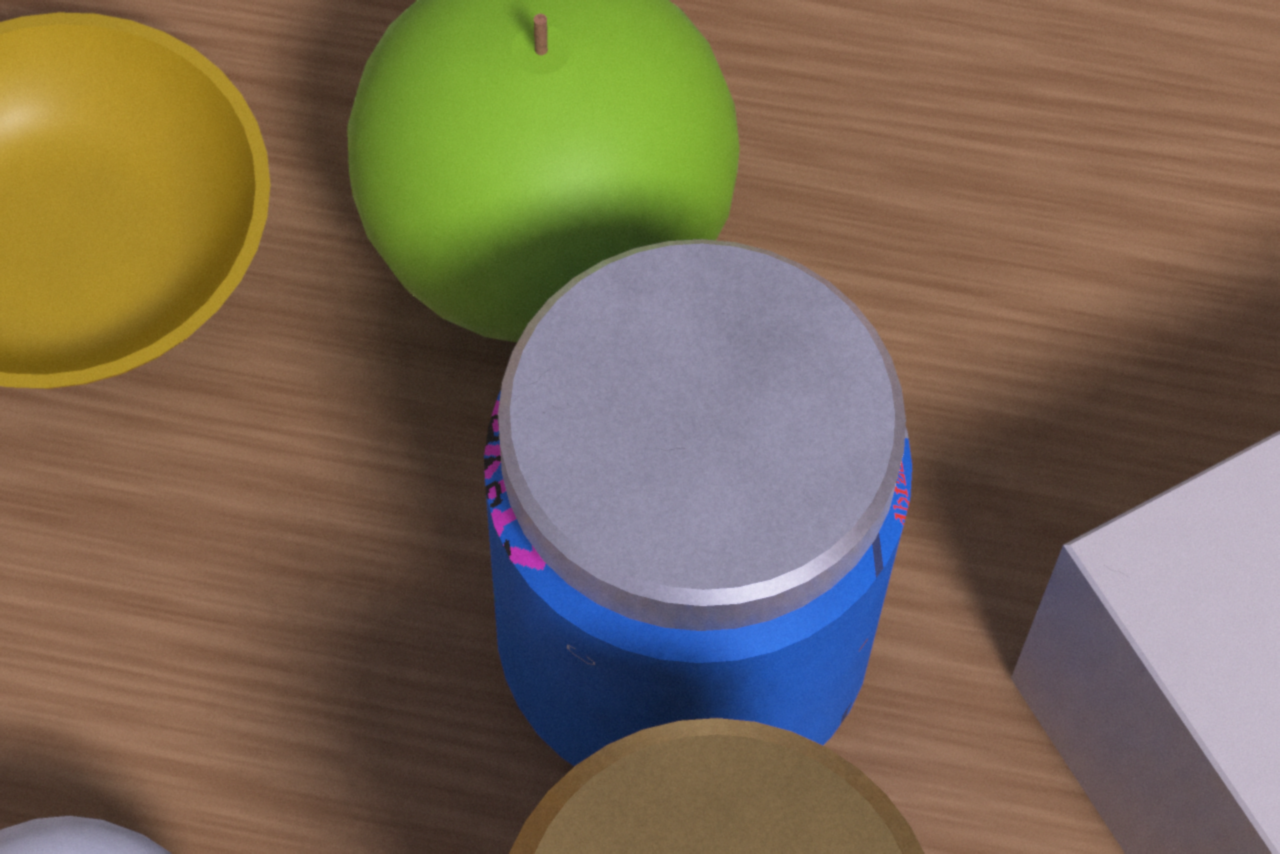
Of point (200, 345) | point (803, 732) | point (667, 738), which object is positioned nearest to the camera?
point (667, 738)

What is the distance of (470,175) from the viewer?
521mm

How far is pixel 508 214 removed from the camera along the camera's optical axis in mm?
521

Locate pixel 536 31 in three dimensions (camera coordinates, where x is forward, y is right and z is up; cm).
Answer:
(51.6, -1.9, 7.4)

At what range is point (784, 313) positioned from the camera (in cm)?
46.9

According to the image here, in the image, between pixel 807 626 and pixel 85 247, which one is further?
pixel 85 247

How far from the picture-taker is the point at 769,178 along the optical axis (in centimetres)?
59.6

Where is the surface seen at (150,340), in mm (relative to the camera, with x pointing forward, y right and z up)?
(562, -100, 18)

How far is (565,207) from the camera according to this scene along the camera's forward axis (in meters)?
0.52

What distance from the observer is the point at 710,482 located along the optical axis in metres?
0.46

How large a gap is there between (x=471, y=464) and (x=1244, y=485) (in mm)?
160

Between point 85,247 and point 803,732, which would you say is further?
point 85,247

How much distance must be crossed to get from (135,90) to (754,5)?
138mm

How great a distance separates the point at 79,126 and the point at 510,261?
0.397ft

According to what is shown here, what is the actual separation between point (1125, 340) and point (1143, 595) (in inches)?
4.36

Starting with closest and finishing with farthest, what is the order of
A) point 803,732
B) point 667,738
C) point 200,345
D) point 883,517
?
1. point 667,738
2. point 883,517
3. point 803,732
4. point 200,345

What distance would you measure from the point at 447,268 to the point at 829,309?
0.09 m

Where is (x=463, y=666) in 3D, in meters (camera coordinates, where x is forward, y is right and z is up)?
(0.546, -0.035, -0.047)

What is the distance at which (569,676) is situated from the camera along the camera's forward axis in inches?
19.24

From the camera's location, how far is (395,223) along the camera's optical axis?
53.4 centimetres

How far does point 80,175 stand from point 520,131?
0.12 m

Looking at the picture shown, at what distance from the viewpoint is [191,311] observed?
0.56 metres

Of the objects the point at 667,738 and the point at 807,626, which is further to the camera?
the point at 807,626
